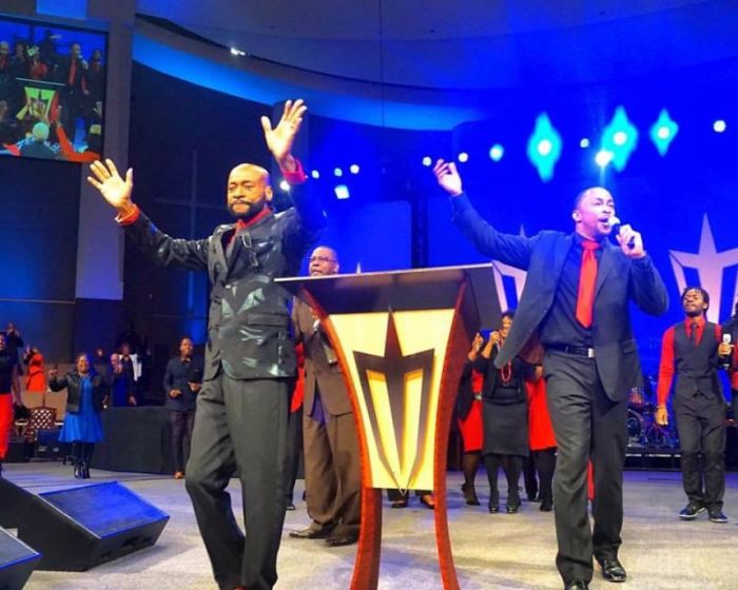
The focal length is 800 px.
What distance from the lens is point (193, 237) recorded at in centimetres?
1781

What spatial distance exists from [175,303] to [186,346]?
25.7 ft

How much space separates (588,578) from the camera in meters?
3.40

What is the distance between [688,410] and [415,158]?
10039 mm

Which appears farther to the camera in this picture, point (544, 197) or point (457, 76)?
point (457, 76)

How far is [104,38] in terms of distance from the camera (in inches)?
643

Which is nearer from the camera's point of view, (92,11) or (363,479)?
(363,479)

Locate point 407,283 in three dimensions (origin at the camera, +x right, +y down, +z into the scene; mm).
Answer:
(134, -38, 2789)

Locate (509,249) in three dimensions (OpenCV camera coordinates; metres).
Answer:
(0.69, -0.22, 3.93)

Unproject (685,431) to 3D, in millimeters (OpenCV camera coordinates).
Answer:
(2414, 1040, 6121)

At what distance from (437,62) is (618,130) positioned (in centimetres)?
582

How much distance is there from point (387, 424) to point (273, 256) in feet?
2.62

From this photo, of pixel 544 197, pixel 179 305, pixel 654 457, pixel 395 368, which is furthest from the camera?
pixel 179 305

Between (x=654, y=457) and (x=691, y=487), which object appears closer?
(x=691, y=487)

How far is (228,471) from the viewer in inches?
120

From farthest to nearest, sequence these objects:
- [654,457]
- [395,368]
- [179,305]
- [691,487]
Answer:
[179,305] > [654,457] > [691,487] > [395,368]

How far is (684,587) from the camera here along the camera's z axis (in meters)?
3.50

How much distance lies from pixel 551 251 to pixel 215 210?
1520 cm

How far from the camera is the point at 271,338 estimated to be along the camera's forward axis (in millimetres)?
3033

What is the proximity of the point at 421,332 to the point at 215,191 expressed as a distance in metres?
16.1

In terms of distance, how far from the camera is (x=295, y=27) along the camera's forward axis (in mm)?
16516

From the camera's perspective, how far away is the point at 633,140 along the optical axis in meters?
12.9

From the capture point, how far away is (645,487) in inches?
340
